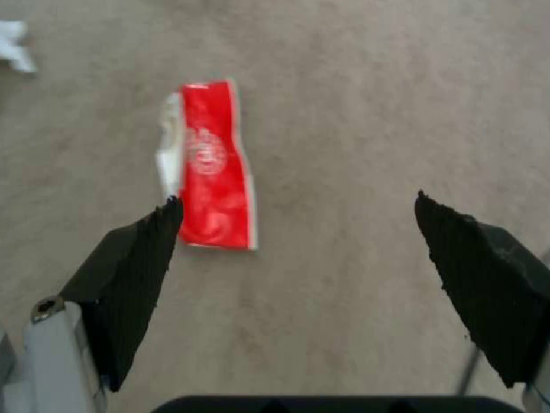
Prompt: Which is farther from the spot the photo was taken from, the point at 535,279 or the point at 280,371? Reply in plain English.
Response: The point at 280,371 is the farther one.

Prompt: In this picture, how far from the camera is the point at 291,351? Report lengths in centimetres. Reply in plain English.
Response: That's 31.4 cm.

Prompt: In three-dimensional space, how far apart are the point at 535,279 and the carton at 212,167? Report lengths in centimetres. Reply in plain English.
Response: About 28.1 cm, straight-line.

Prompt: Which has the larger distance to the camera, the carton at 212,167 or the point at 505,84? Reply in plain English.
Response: The point at 505,84 is the more distant one.

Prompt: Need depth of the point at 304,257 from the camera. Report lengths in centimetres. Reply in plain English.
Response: About 34.2 cm.

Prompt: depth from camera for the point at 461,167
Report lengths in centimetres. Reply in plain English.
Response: Roughly 41.3 cm.

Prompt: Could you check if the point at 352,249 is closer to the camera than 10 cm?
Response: No.

